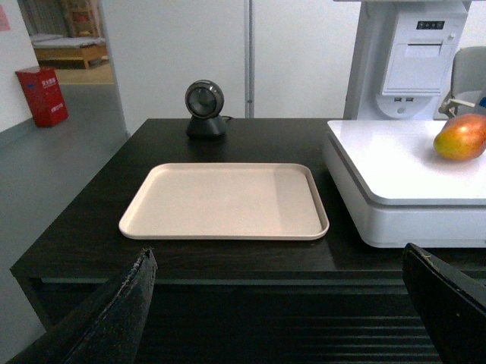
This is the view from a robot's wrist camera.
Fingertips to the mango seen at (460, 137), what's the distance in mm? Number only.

421

